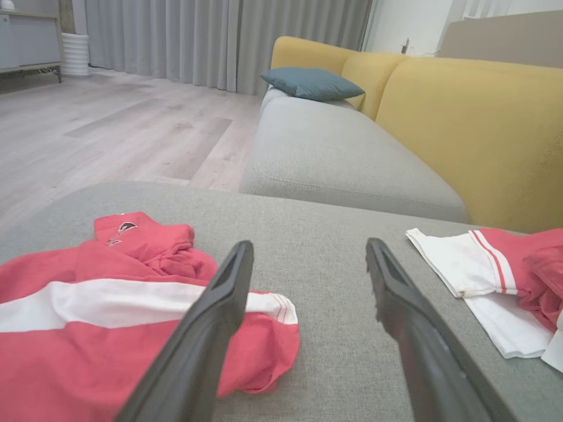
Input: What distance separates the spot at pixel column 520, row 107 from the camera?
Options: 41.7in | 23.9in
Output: 23.9in
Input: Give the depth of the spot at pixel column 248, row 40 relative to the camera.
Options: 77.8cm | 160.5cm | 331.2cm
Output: 331.2cm
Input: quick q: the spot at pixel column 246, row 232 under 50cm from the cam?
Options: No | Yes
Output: Yes
